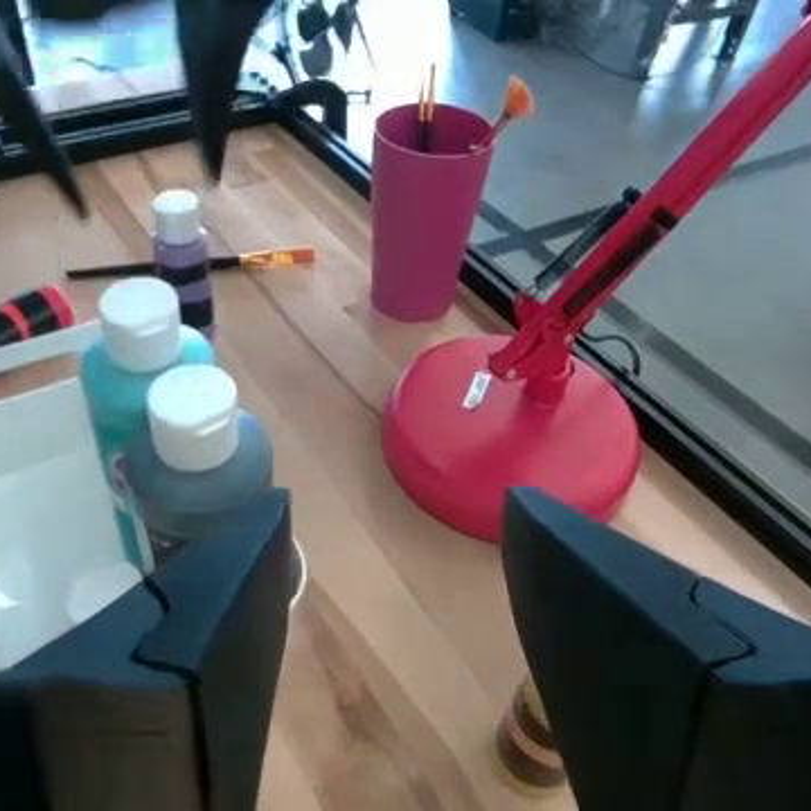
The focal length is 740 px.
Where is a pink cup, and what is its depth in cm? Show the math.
Pixel: (420, 215)
Endpoints: (431, 125), (431, 318)
Apparent size = 318 - 125 = 193 px
Real size ≈ 12.8 cm
Distance from the camera = focal length * real size / apparent size = 740 * 12.8 / 193 = 49.1 cm
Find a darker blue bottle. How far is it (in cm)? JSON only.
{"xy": [201, 460], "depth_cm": 22.6}
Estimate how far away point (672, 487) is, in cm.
42.2
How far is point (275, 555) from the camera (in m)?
0.09
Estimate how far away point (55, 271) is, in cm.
54.2
